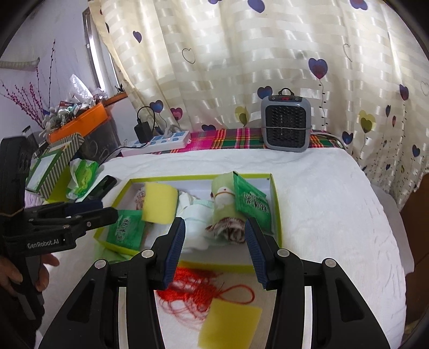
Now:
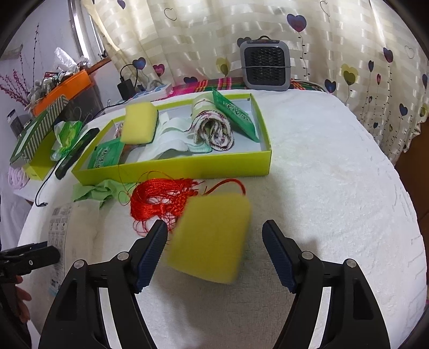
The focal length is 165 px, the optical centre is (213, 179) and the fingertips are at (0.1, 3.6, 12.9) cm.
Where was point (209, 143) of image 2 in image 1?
[227, 239]
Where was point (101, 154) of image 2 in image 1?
[122, 223]
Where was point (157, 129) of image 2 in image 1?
[178, 209]
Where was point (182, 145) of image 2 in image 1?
[204, 243]
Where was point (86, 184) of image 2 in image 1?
[109, 248]
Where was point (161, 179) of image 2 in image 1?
[183, 268]
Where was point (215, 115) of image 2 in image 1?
[236, 223]
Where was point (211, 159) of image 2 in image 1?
[228, 265]
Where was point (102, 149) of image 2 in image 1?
[123, 217]
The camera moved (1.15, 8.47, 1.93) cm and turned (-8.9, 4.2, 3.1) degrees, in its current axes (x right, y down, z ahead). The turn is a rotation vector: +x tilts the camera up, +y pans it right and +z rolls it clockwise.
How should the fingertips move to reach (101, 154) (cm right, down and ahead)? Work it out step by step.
Same point in image 1: (122, 223)
Lens distortion: too large to triangulate
Depth by eye: about 21.5 cm
Right of the camera: about -17.8 cm
Down from the camera: about -4.0 cm
From the fingertips = (right, down, depth) - fingertips = (-17.8, -4.0, 21.5) - (0.1, 3.6, 12.9) = (-17.9, -7.6, 8.6) cm
Between the fingers? no
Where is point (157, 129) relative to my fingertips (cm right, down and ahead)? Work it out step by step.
Same point in image 1: (178, 209)
Lens distortion: too large to triangulate
Depth by eye: about 21.6 cm
Right of the camera: about -7.9 cm
Down from the camera: about -7.0 cm
From the fingertips = (right, down, depth) - fingertips = (-7.9, -7.0, 21.6) - (0.1, 3.6, 12.9) = (-8.0, -10.6, 8.7) cm
Between the fingers? no
